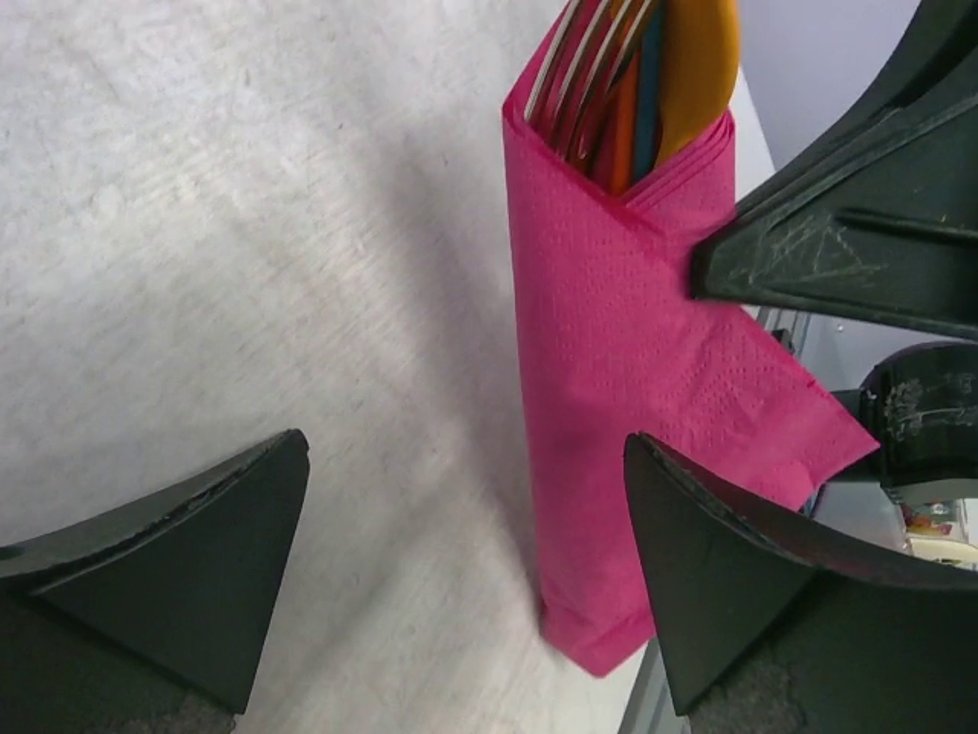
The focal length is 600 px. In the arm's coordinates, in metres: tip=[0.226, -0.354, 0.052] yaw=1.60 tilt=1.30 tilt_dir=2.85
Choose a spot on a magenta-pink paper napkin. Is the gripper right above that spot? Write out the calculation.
Magenta-pink paper napkin: at (622, 355)
Going straight down, the gripper lands at: (374, 454)
Offset right in the image ≈ 0.023 m
Offset up in the image ≈ 0.021 m
Image right, in the arm's axes = (cos(yaw), sin(yaw)) = (cos(1.60), sin(1.60)) = (-0.029, 1.000)
Image up, in the arm's axes = (-sin(yaw), cos(yaw)) = (-1.000, -0.029)
Move = offset right × image right + offset up × image up = 0.023 × (-0.029, 1.000) + 0.021 × (-1.000, -0.029) = (-0.022, 0.022) m
Goal = tip + move = (0.226, -0.354) + (-0.022, 0.022) = (0.204, -0.332) m
Distance to move = √((-0.022)² + 0.022²) = 0.031 m
Lined up (within 0.02 m)? 0.031 ≥ 0.02, so no
